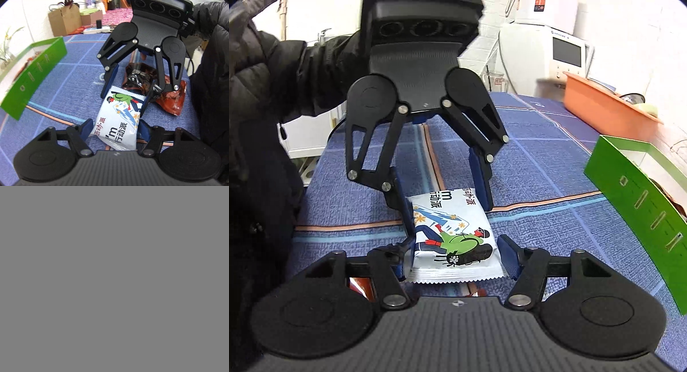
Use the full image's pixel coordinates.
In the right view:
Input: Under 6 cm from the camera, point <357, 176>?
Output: no
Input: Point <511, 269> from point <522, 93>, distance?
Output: 87.3 cm
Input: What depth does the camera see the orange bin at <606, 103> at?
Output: 41.0 cm
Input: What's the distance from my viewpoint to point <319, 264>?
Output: 7.2 cm
